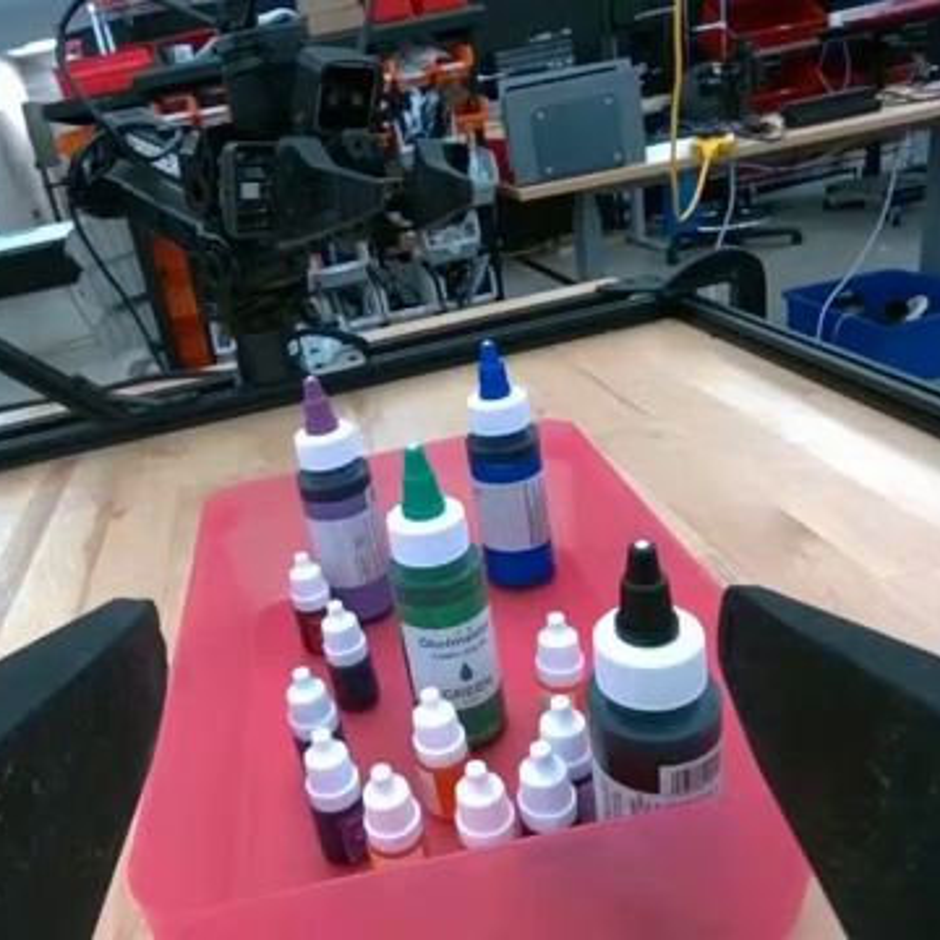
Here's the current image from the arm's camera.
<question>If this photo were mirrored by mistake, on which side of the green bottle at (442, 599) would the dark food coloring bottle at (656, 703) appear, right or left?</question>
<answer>left</answer>
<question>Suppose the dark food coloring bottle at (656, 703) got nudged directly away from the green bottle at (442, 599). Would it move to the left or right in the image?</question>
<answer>right</answer>
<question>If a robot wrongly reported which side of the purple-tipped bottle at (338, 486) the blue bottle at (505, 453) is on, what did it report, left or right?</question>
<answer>left</answer>
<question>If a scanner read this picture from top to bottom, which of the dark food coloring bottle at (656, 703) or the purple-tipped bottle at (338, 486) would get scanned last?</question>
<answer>the dark food coloring bottle</answer>
